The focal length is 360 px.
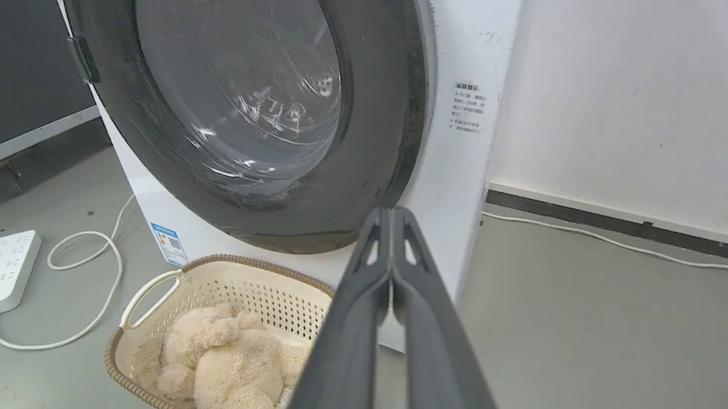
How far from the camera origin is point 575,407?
0.556 m

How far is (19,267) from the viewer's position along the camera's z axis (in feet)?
2.583

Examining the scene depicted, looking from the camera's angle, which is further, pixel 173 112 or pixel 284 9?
pixel 173 112

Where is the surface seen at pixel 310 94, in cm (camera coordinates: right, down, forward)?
(-6.8, -14.0, 45.2)

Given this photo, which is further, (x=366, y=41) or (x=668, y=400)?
(x=668, y=400)

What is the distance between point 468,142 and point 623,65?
58.7 centimetres

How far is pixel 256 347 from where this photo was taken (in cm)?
53.4

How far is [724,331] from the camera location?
0.643m

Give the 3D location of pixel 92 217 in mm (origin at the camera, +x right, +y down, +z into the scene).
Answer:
(-723, 34, 973)

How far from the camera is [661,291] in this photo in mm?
730

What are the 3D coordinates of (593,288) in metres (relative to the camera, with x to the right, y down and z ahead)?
(0.495, 0.181, 0.747)

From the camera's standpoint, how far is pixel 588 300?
723mm

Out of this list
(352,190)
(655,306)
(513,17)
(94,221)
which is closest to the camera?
(513,17)

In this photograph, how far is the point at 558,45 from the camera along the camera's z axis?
2.343 ft

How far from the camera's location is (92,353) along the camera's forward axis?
647 millimetres

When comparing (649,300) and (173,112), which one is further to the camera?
(649,300)

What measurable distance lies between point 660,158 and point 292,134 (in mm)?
797

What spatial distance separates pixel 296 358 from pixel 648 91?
843mm

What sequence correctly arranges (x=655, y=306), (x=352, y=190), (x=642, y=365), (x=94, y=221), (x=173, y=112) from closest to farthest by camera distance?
(x=352, y=190)
(x=173, y=112)
(x=642, y=365)
(x=655, y=306)
(x=94, y=221)

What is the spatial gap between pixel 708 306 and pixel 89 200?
1552 mm

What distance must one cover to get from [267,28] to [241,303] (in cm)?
46.8

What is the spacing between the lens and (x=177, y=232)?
2.259 ft

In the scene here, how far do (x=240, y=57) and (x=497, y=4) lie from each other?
33.8cm
